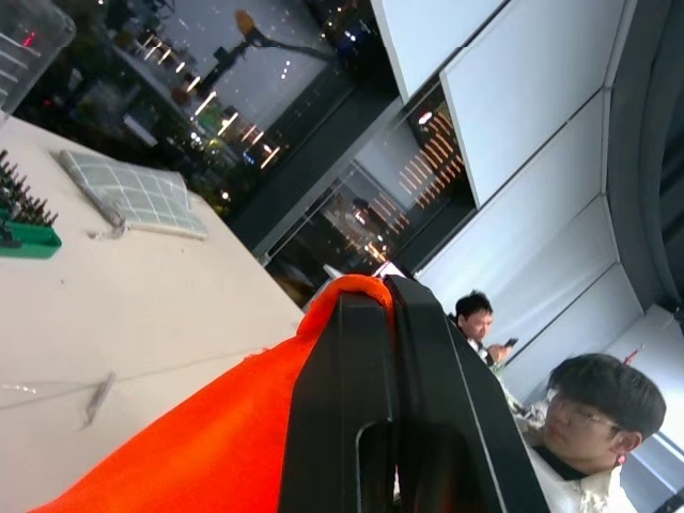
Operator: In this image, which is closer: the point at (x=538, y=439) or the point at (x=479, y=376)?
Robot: point at (x=479, y=376)
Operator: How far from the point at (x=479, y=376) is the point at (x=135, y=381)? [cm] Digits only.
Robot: 33
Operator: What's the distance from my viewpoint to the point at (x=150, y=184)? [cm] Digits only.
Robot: 64
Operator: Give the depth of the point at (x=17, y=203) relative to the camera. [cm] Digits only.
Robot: 36
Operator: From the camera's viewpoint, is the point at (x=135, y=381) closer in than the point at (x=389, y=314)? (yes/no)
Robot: no
